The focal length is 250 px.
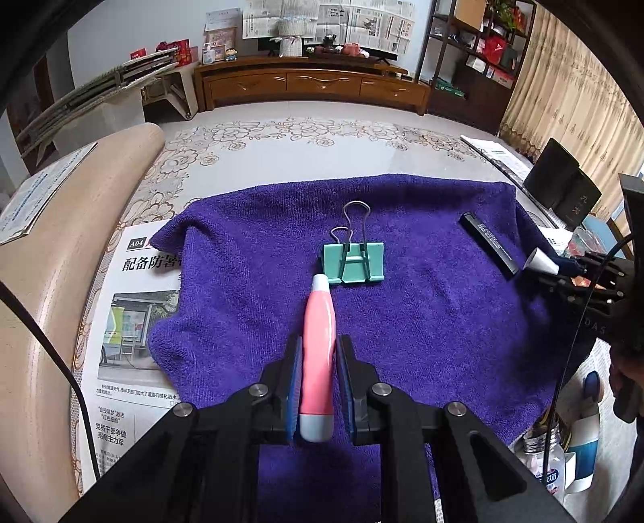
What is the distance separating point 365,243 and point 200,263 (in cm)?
10.3

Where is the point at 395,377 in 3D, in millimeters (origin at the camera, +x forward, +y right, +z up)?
(133, 46, -58)

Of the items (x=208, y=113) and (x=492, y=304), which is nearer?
(x=492, y=304)

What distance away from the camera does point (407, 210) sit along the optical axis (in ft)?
0.681

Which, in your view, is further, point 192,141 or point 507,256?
point 192,141

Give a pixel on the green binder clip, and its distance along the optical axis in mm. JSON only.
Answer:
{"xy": [354, 264], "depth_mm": 161}

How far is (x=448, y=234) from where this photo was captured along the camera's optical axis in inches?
7.99

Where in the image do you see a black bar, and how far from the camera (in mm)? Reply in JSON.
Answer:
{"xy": [489, 246], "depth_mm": 191}

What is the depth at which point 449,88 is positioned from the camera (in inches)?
58.28

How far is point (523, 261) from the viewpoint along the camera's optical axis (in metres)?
0.197

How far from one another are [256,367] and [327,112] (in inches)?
68.55

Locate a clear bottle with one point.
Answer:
(554, 462)

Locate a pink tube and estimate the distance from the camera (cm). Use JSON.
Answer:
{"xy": [318, 346], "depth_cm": 11.6}

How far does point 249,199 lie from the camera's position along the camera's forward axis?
0.542 ft

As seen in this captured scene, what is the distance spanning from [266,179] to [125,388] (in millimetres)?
225

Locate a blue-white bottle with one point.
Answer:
(584, 455)

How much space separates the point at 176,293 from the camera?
157mm

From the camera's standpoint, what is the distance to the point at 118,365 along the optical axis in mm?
122

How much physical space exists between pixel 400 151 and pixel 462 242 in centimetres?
17.4

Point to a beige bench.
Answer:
(48, 258)

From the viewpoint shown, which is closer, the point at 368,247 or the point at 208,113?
the point at 368,247

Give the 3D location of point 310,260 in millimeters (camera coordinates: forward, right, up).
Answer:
(172, -6, 14)

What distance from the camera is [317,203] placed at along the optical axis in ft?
0.597
